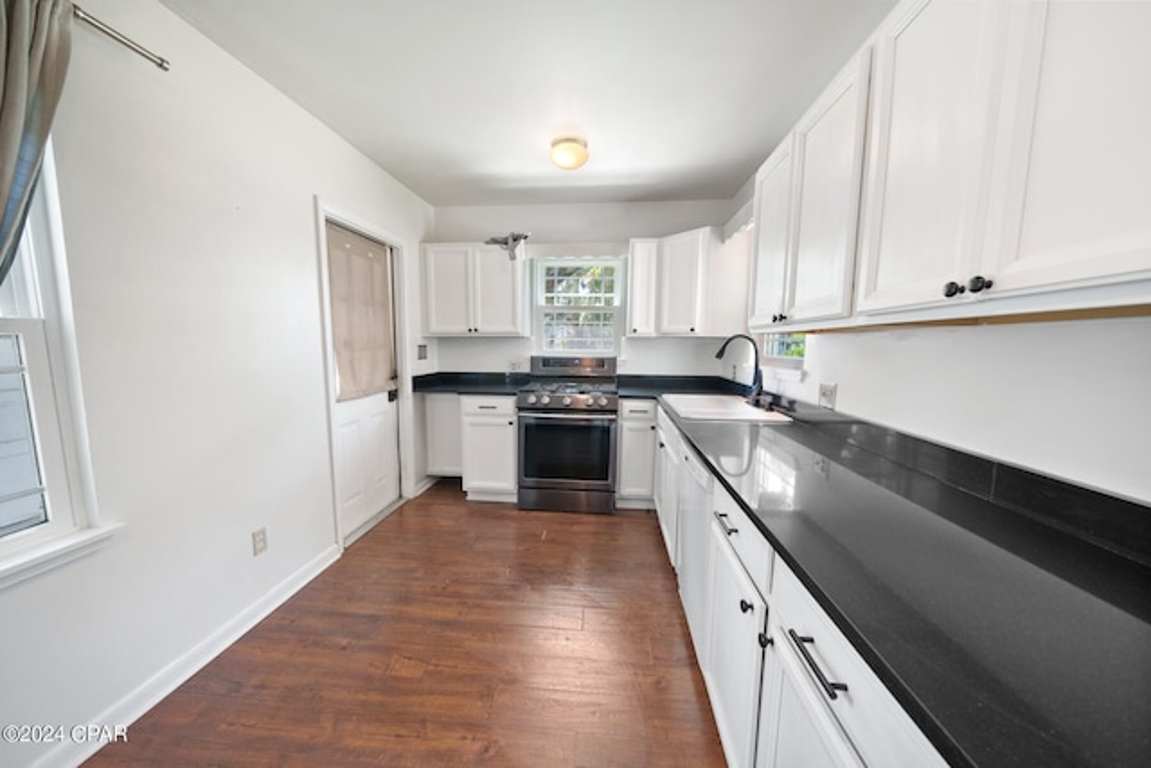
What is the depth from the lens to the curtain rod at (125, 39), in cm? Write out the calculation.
Opposite edges: (73, 9), (170, 69)
True span across the view ≈ 36.1 cm
Span in the image = √((170 - 73)² + (69 - 9)²) = 114 px
Focal length ≈ 390 px
Depth = focal length · true span / span in the image = 390 · 36.1 / 114 = 123.5 cm
